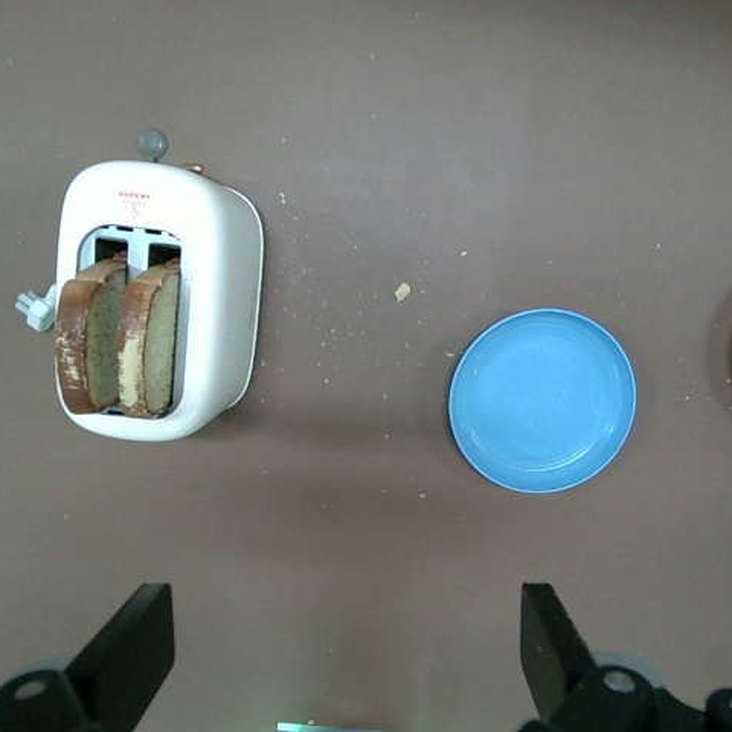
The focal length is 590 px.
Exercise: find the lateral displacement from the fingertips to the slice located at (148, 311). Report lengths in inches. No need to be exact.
left 6
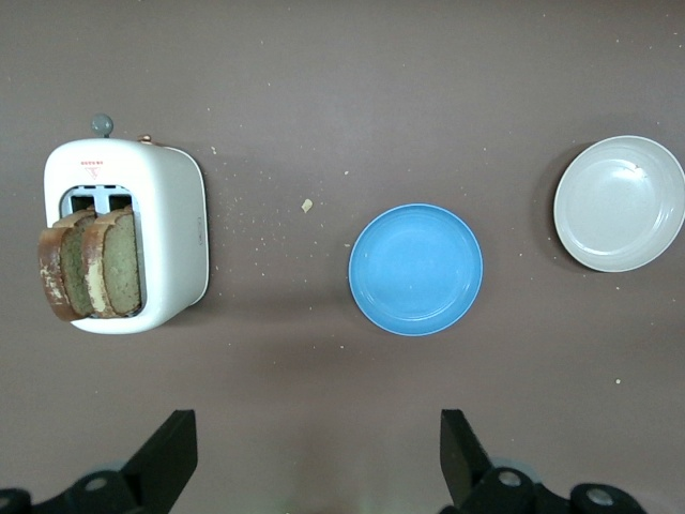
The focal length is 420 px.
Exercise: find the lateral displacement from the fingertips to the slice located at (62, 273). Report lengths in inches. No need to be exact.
left 10
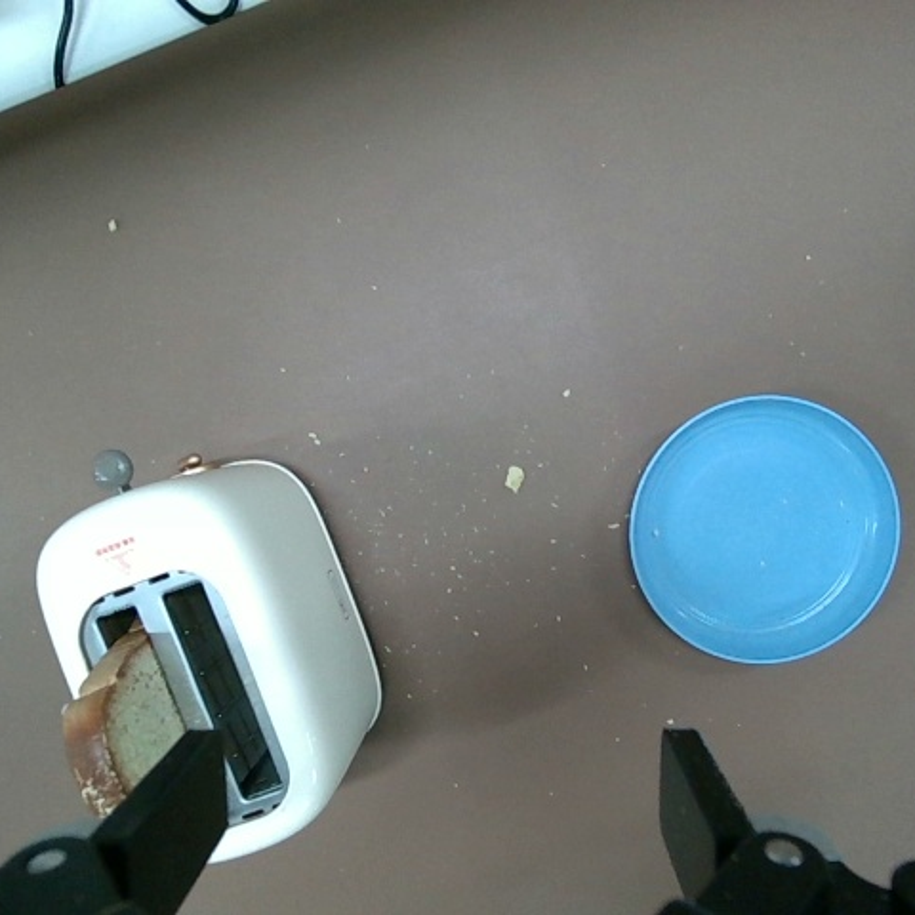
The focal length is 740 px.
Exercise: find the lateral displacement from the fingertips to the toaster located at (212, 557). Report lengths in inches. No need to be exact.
left 6
